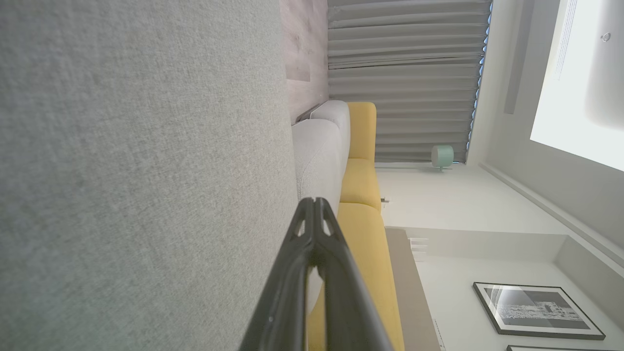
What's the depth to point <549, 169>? About 223cm.
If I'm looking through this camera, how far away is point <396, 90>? The depth is 328cm.
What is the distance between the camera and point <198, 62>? The camera is 15cm from point <198, 62>.
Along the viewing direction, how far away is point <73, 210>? Maybe 9cm.
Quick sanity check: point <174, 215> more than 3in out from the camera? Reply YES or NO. YES
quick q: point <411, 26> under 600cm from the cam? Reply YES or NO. YES
